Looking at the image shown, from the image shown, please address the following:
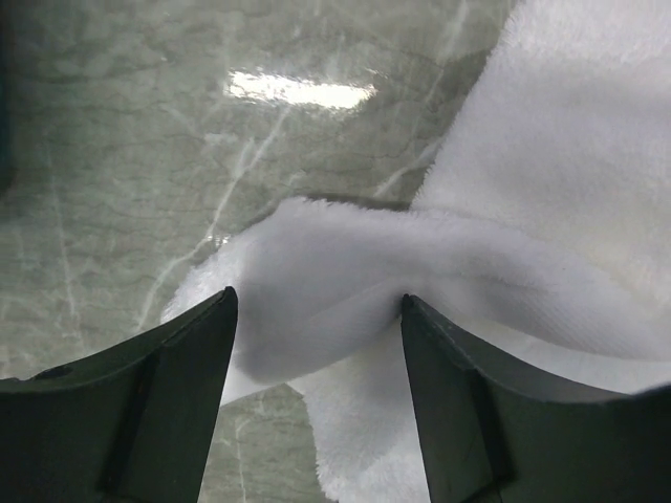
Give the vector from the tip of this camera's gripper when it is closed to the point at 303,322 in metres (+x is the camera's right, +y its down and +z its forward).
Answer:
(-0.007, 0.011, 0.022)

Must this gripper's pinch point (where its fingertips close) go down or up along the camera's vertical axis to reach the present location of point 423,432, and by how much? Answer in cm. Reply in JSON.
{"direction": "down", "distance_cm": 3.3}

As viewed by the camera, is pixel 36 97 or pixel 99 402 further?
pixel 36 97

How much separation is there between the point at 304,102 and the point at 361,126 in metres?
0.02

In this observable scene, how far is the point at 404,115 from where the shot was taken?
5.98 inches

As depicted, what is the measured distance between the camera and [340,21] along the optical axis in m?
0.14

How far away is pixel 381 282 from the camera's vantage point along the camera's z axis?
0.17 m

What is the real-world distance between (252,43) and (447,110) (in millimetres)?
76

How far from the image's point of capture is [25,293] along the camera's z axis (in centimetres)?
20.1

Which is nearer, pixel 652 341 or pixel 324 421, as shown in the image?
pixel 652 341

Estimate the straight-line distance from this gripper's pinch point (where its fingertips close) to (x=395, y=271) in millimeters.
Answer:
35

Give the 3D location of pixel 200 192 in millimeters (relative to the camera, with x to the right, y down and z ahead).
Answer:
(-56, -26, 172)

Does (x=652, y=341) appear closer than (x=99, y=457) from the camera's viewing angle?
No

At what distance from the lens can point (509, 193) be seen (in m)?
0.15

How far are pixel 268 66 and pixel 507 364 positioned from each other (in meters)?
0.13

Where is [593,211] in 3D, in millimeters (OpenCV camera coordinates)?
(97, -16, 151)

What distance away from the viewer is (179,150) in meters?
0.17

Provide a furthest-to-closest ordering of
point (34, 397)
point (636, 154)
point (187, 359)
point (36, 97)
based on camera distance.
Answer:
1. point (36, 97)
2. point (636, 154)
3. point (187, 359)
4. point (34, 397)

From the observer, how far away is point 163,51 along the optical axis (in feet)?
0.51

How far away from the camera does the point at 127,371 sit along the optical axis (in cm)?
7.6

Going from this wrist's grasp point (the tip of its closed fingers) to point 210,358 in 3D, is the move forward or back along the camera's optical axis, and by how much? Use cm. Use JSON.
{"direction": "back", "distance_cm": 2.8}

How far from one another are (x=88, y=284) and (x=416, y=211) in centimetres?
15.6

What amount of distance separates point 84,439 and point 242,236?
11.8 centimetres

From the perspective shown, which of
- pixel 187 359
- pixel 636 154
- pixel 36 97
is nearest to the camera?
pixel 187 359

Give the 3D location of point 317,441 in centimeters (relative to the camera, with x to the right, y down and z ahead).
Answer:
(-0.8, 9.3, 20.2)

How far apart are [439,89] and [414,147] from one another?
2.2 cm

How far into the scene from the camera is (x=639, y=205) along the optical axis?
14.9 cm
